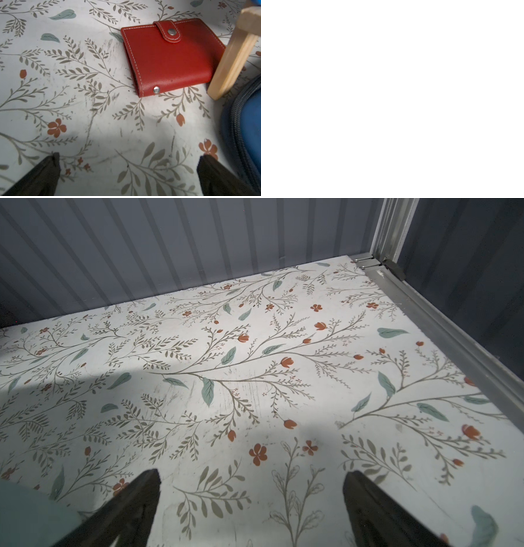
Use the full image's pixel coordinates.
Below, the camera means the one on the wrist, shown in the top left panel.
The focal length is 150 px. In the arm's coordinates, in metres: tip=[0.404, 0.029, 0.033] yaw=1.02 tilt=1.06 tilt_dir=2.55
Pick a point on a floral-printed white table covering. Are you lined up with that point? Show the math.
Floral-printed white table covering: at (30, 95)
Where the gripper would land, going straight down: (124, 165)
Error right in the picture ≈ -0.083 m
Error up in the picture ≈ 0.049 m
Picture right, in the arm's axes = (cos(yaw), sin(yaw)) = (cos(1.02), sin(1.02)) = (0.523, 0.852)
Picture up, in the arm's axes = (-sin(yaw), cos(yaw)) = (-0.852, 0.523)
Move = error right × picture right + error up × picture up = -0.083 × (0.523, 0.852) + 0.049 × (-0.852, 0.523) = (-0.085, -0.045) m
Goal = tip + move = (0.404, 0.029) + (-0.085, -0.045) = (0.319, -0.016) m
Length of the move = √((-0.085)² + (-0.045)²) = 0.096 m
Lined up (within 0.02 m)? 0.096 ≥ 0.02, so no
